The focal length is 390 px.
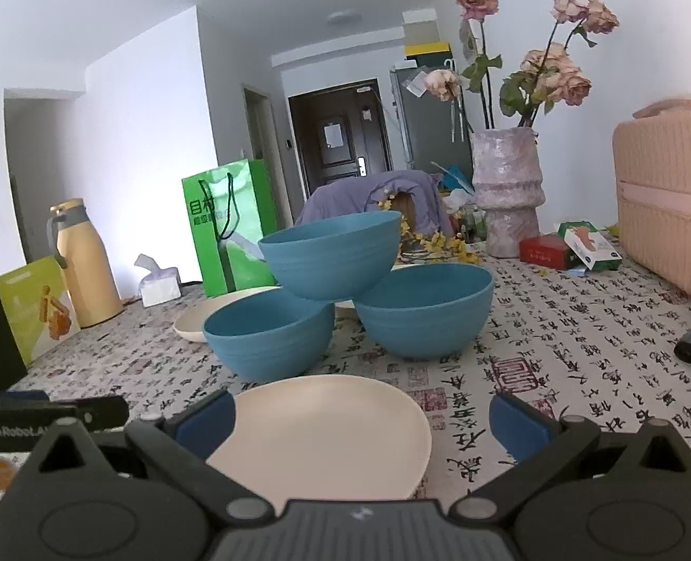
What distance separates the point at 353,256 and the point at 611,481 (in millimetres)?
317

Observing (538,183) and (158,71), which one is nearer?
(538,183)

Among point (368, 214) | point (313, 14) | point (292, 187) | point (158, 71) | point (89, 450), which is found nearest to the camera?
point (89, 450)

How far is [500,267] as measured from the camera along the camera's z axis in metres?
0.678

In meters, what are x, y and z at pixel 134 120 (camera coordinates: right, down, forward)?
(-1.993, -1.520, 3.067)

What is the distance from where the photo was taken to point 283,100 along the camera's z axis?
495.3cm

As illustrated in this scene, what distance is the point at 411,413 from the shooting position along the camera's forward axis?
28.1 centimetres

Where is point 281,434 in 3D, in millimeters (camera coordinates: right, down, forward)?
(-58, 135, 322)

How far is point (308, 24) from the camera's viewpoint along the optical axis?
12.454ft

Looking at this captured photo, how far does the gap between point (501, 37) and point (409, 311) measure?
1.897 m

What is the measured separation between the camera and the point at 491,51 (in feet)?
5.911

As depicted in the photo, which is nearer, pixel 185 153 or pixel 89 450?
pixel 89 450

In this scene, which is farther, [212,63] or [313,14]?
[313,14]

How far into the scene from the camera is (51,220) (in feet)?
2.525

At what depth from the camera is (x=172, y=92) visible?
294.6 cm

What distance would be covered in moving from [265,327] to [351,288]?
0.540 feet

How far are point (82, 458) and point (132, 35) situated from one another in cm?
416.4

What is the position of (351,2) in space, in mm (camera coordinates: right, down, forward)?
(22, -2936, 3347)

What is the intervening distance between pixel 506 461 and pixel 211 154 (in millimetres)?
3330

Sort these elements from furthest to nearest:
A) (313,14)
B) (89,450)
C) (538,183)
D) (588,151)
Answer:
(313,14)
(588,151)
(538,183)
(89,450)

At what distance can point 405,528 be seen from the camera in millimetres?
49

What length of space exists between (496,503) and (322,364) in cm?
40.4

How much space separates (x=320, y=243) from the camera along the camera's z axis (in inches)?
13.78
